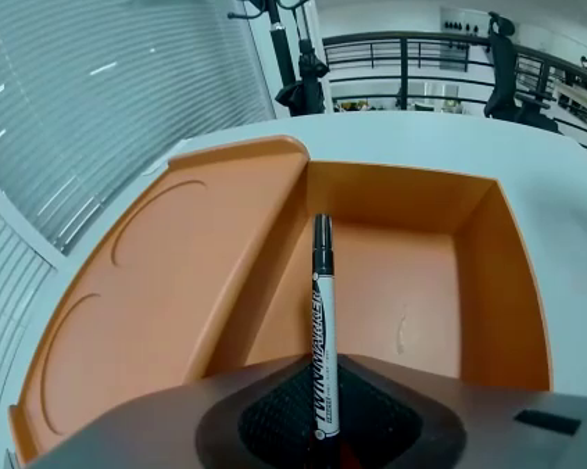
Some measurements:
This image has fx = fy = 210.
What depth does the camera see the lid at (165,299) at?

Somewhere near 3.6 inches.

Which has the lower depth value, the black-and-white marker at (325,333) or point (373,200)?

The black-and-white marker at (325,333) is closest.

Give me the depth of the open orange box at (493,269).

Close to 3.4 inches.

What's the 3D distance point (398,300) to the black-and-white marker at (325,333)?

It comes to 2.4 inches.

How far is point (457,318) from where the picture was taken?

I'd say 3.9 inches.

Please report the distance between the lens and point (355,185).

Close to 5.7 inches.

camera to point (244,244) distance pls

Close to 3.9 inches.

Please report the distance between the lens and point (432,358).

About 3.5 inches.

